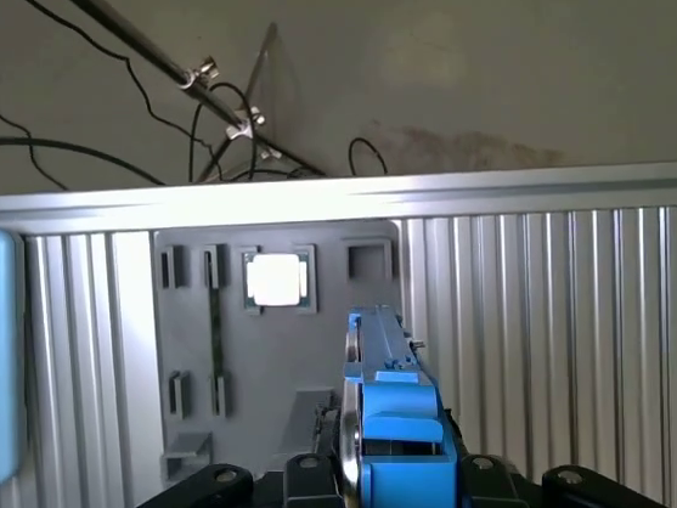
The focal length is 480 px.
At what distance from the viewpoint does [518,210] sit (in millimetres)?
407

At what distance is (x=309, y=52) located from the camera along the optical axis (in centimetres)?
123.9

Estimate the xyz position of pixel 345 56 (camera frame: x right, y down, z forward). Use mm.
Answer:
(19, -516, 1238)

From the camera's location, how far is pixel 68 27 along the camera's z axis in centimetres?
125.6

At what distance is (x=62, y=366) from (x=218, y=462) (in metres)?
0.163

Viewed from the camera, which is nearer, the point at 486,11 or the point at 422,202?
the point at 422,202

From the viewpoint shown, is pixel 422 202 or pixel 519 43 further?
pixel 519 43

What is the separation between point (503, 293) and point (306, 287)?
0.171 meters

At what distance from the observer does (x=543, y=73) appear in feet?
4.023

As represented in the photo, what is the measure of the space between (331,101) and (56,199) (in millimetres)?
927

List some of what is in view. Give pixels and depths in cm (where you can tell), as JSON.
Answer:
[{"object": "disk", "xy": [350, 428]}, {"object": "chip", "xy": [277, 280], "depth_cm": 39.5}]

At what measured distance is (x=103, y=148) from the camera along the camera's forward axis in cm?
127.2

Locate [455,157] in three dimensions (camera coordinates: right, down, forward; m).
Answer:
(0.304, -0.252, 1.240)

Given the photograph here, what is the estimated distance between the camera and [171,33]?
4.098 ft

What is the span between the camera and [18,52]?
1.270m

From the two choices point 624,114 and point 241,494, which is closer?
point 241,494

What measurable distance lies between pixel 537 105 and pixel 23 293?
1.215 meters

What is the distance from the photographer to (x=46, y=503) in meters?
0.434
